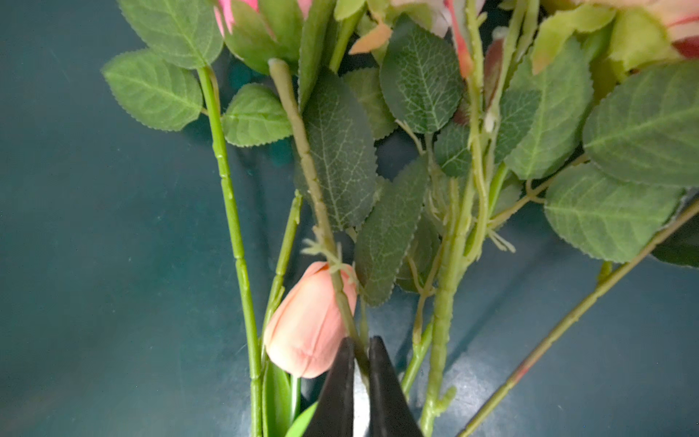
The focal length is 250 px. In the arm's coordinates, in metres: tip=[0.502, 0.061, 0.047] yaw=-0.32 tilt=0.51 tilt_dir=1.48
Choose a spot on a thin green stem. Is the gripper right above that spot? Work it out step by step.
Thin green stem: at (314, 189)
Going straight down, the gripper lands at: (356, 354)
Error right in the image ≈ -0.019 m
Error up in the image ≈ 0.061 m
Image right, in the arm's axes = (cos(yaw), sin(yaw)) = (cos(-0.32), sin(-0.32)) = (0.949, -0.315)
Image up, in the arm's axes = (-sin(yaw), cos(yaw)) = (0.315, 0.949)
Move = error right × image right + error up × image up = -0.019 × (0.949, -0.315) + 0.061 × (0.315, 0.949) = (0.001, 0.064) m
Target = tip + move = (0.502, 0.061) + (0.001, 0.064) = (0.503, 0.125) m
Distance to move = √(0.001² + 0.064²) = 0.064 m
Lined up (within 0.02 m)? 0.064 ≥ 0.02, so no
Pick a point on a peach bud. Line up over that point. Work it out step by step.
Peach bud: at (309, 322)
Going straight down, the gripper lands at: (356, 354)
Error right in the image ≈ -0.019 m
Error up in the image ≈ 0.010 m
Image right, in the arm's axes = (cos(yaw), sin(yaw)) = (cos(-0.32), sin(-0.32)) = (0.949, -0.315)
Image up, in the arm's axes = (-sin(yaw), cos(yaw)) = (0.315, 0.949)
Move = error right × image right + error up × image up = -0.019 × (0.949, -0.315) + 0.010 × (0.315, 0.949) = (-0.015, 0.015) m
Target = tip + move = (0.502, 0.061) + (-0.015, 0.015) = (0.487, 0.076) m
Distance to move = √((-0.015)² + 0.015²) = 0.021 m
Lined up before the move (within 0.02 m)? 0.021 ≥ 0.02, so no
